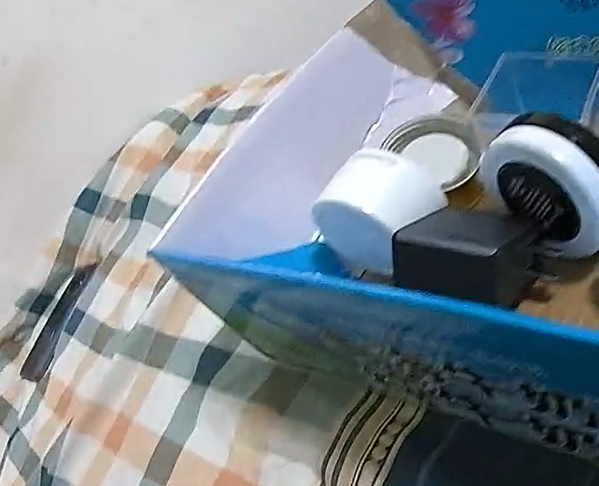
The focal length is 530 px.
- what is distance of the spot at [431, 238] to the camera
Answer in cm.
- Relative to the camera, the spot at [431, 238] sits at a depth of 21.9 centimeters.
- Find the depth of the spot at [342, 150]. Answer in cm.
- The spot at [342, 150] lies at roughly 31.9 centimeters from the camera.
- From this vantage point, how far off is the spot at [440, 233], in cm?
- Seen from the camera, the spot at [440, 233] lies at a depth of 22.2 centimeters.
- Is the spot at [237, 10] in front of the spot at [503, 67], as seen from the camera? Answer yes or no.
- no
- Tell me if the spot at [573, 449] is farther away than the spot at [588, 383]. Answer yes or no.
- yes
